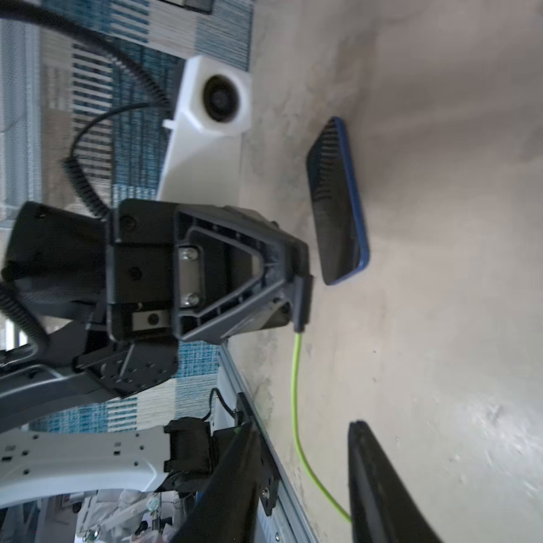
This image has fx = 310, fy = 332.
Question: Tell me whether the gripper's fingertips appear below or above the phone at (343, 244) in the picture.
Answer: below

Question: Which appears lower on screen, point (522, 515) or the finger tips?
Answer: point (522, 515)

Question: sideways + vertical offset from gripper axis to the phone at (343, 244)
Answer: right 1.4 inches and down 0.9 inches

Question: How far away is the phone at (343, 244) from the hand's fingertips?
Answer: around 8.5 inches

